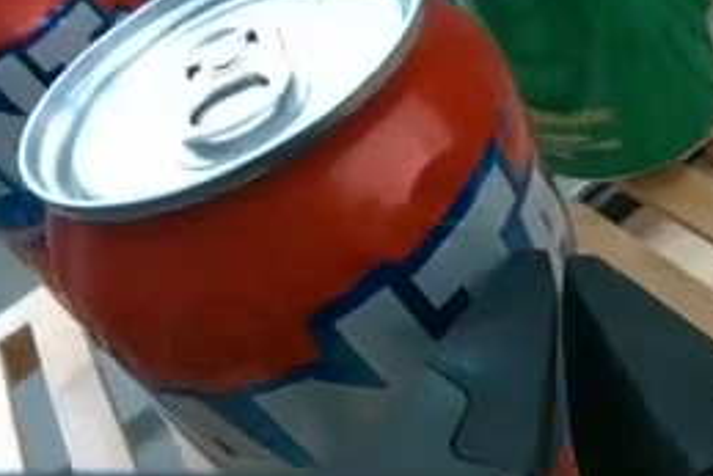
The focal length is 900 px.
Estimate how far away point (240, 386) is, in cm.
10.6
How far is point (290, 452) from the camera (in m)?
0.113
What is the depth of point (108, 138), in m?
0.109
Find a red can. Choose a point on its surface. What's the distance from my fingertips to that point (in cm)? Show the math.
Where the fingertips would meet: pixel (558, 290), depth ≈ 11.0 cm
Red can: pixel (282, 166), depth ≈ 9.9 cm
Ahead = object depth - fingertip depth = 9.9 - 11.0 = -1.1 cm
Right of the fingertips ≈ -3.2 cm
Down from the fingertips ≈ -1.6 cm
Total distance = √(ahead² + right² + down²) = √((-1.1)² + (-3.2)² + (-1.6)²) = 3.7 cm
